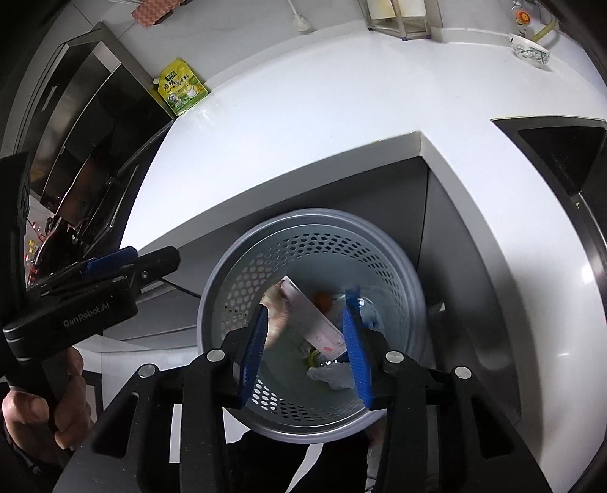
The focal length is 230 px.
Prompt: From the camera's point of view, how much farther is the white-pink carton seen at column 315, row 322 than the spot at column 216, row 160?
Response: The additional distance from the camera to the white-pink carton seen at column 315, row 322, beyond the spot at column 216, row 160, is 3.7 inches.

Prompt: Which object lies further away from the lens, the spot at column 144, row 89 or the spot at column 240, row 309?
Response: Of the spot at column 144, row 89 and the spot at column 240, row 309, the one with the larger depth is the spot at column 144, row 89.

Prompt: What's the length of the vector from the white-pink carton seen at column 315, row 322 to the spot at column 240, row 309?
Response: The real-world distance between the white-pink carton seen at column 315, row 322 and the spot at column 240, row 309 is approximately 5.4 inches.

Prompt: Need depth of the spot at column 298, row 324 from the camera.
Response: In camera coordinates, the spot at column 298, row 324 has a depth of 15.7 inches.

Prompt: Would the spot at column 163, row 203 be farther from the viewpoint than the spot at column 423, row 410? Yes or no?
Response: Yes

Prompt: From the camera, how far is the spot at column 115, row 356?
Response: From the look of it, the spot at column 115, row 356 is 51.8 inches from the camera.

